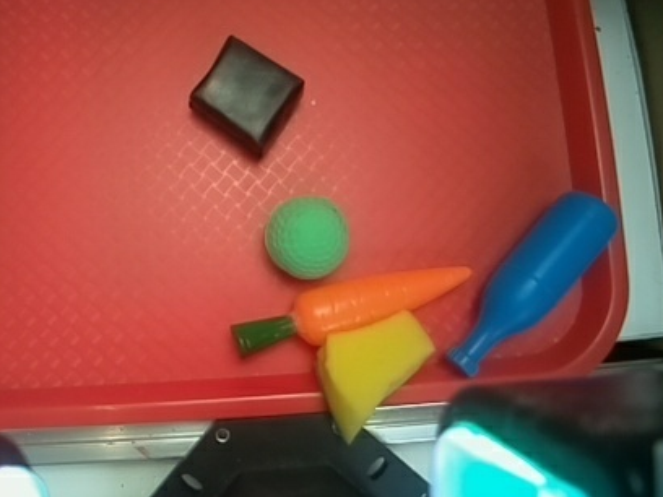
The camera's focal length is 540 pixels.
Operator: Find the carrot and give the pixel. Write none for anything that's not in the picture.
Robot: <356, 306>
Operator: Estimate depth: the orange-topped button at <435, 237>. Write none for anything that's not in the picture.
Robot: none
